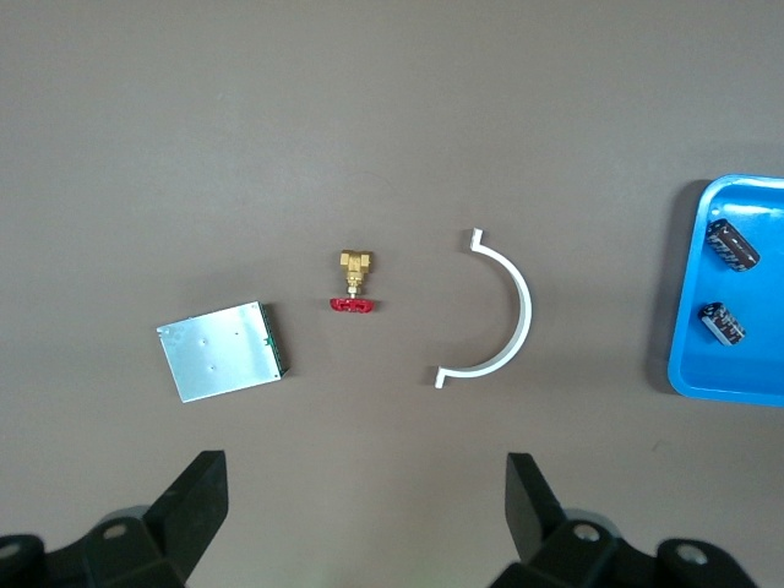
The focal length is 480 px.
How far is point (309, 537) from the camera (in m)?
0.643
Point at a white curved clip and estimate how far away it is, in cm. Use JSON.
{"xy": [502, 358], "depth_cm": 57.1}
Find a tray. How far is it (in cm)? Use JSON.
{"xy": [744, 373], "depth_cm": 58.9}
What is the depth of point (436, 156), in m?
0.561
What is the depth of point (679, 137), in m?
0.550
